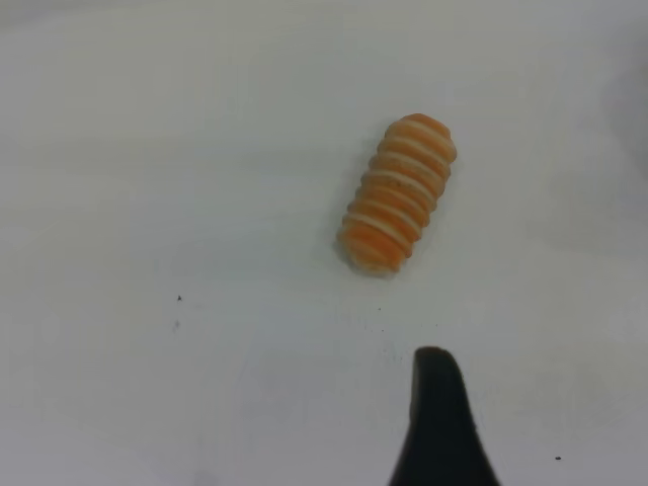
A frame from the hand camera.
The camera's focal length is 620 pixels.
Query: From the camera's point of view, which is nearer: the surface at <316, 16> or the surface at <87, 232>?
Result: The surface at <87, 232>
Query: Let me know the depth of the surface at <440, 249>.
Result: 0.506 m
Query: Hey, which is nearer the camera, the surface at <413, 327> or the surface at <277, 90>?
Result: The surface at <413, 327>
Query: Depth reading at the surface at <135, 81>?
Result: 0.558 m
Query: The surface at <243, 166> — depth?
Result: 0.528 m
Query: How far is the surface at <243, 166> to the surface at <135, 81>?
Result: 0.131 m
